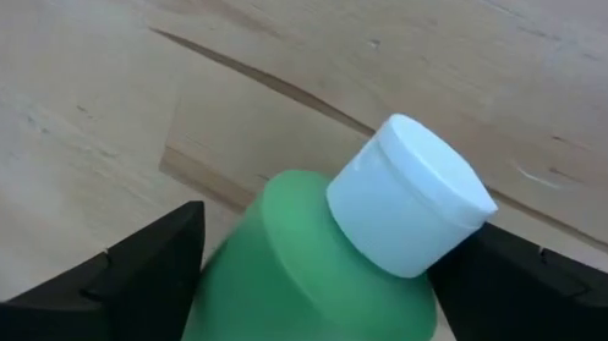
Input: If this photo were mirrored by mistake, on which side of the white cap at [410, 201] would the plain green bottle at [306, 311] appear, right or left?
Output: right
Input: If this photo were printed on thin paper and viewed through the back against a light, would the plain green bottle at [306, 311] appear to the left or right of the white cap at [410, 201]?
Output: right
